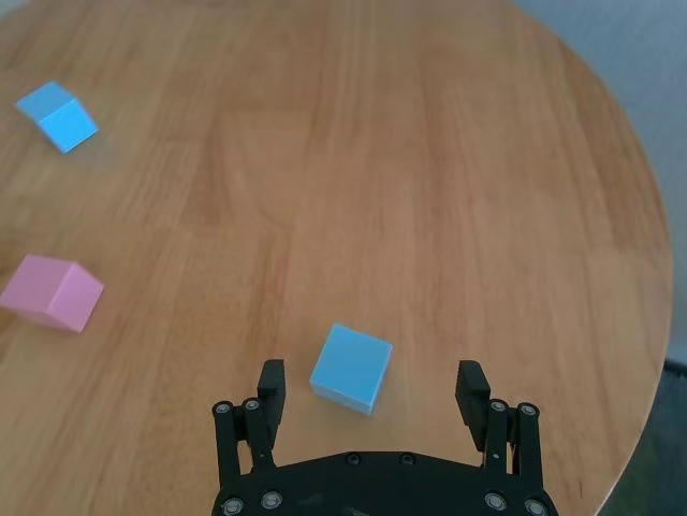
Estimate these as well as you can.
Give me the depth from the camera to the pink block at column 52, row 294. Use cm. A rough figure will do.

Roughly 22 centimeters.

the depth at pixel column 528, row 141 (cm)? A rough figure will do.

Roughly 30 centimeters.

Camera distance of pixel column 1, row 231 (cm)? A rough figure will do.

Roughly 28 centimeters.

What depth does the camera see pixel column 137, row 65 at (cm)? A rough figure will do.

Roughly 36 centimeters.

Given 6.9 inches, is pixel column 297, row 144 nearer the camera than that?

No.

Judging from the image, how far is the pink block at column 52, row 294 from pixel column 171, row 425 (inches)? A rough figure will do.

Roughly 4 inches.

